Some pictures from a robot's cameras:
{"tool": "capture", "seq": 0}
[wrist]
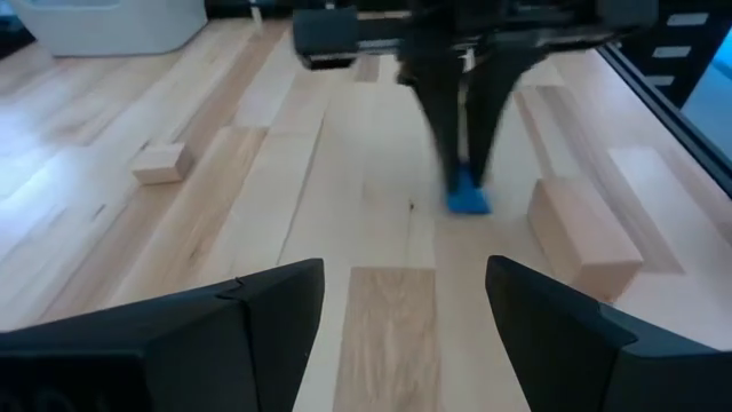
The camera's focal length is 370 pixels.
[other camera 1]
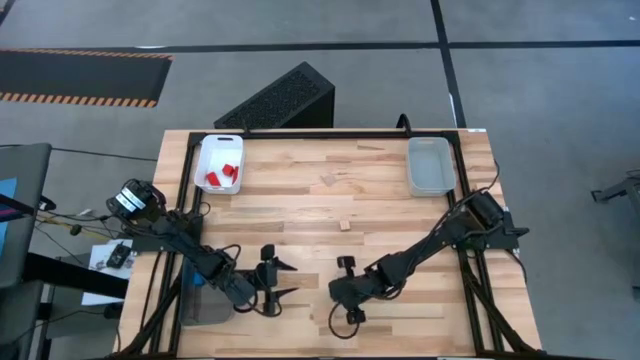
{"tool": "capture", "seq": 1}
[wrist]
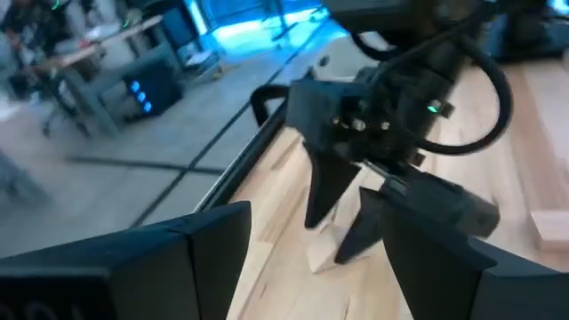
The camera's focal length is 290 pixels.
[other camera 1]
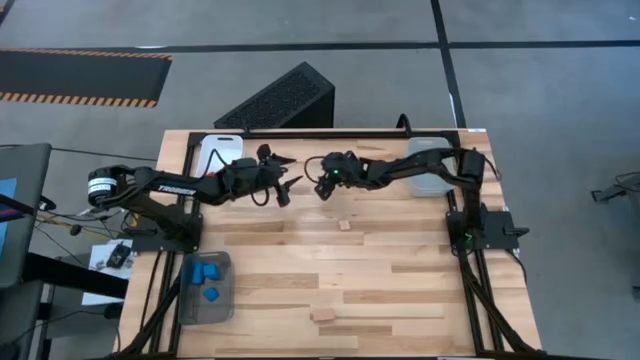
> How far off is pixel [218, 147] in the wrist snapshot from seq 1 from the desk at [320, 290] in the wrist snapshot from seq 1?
Around 2.09 metres, point to point.
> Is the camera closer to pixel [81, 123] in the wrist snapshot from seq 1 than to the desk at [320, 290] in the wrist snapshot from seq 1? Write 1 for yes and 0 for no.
0
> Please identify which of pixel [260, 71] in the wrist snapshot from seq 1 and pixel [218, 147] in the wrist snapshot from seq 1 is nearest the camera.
Pixel [218, 147] in the wrist snapshot from seq 1, by the look of it.
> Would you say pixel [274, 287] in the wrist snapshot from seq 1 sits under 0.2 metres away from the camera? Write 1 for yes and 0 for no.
0
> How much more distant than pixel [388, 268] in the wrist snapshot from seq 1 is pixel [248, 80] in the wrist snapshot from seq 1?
My estimate is 2.97 metres.
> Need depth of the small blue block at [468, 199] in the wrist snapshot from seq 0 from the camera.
0.23 metres or so.
